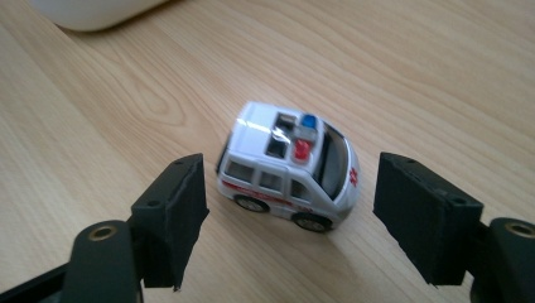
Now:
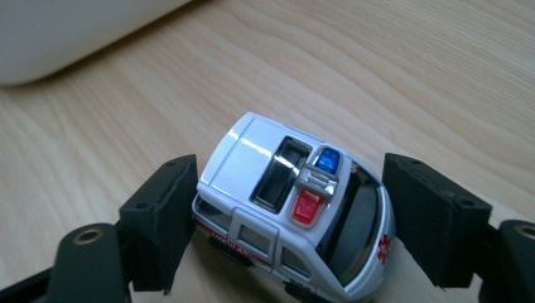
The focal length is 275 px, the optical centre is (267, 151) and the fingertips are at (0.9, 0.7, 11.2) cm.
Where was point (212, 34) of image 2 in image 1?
[221, 4]
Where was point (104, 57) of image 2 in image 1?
[145, 18]
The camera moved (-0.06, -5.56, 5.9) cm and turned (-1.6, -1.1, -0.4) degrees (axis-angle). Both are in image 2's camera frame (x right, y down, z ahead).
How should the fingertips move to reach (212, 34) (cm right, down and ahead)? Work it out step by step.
Same point in image 1: (221, 4)
Lens distortion: small
With the camera's turn undone = (221, 4) rotated by (1.6, 1.1, 0.4) degrees = (227, -6)
Parallax in y = -6 − 34 = -40 px
Pixels from centre = -6 − 151 = -157 px
Depth = (focal length × move down − pixels from centre × move ahead) ÷ parallax = (275 × (-5.56) − (-157) × 5.9) ÷ (-40) = (-1529 − (-926.3)) ÷ (-40) = -602.7 ÷ (-40) = 15.1 cm
Right of the camera = (x − centre x) × depth ÷ focal length = (212 − 267) × 15.1 ÷ 275 = -3.0 cm
Down from the camera = (y − centre y) × depth ÷ focal length = (34 − 151) × 15.1 ÷ 275 = -6.4 cm
Offset = (right, down, depth) − fingertips = (-3.0, -6.4, 15.1) − (0.9, 0.7, 11.2) = (-3.9, -7.1, 3.9) cm
Would closing now pinch that exact spot? no
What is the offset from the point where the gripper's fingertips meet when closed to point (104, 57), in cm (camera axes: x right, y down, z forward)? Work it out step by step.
Same point in image 1: (145, 18)
Lens distortion: small
With the camera's turn undone = (145, 18) rotated by (1.6, 1.1, 0.4) degrees = (151, 9)
Parallax in y = 9 − 57 = -48 px
Pixels from centre = 9 − 151 = -142 px
Depth = (focal length × move down − pixels from centre × move ahead) ÷ parallax = (275 × (-5.56) − (-142) × 5.9) ÷ (-48) = (-1529 − (-837.8)) ÷ (-48) = -691.2 ÷ (-48) = 14.4 cm
Right of the camera = (x − centre x) × depth ÷ focal length = (104 − 267) × 14.4 ÷ 275 = -8.5 cm
Down from the camera = (y − centre y) × depth ÷ focal length = (57 − 151) × 14.4 ÷ 275 = -4.9 cm
Offset = (right, down, depth) − fingertips = (-8.5, -4.9, 14.4) − (0.9, 0.7, 11.2) = (-9.4, -5.6, 3.2) cm
Would closing now pinch that exact spot? no
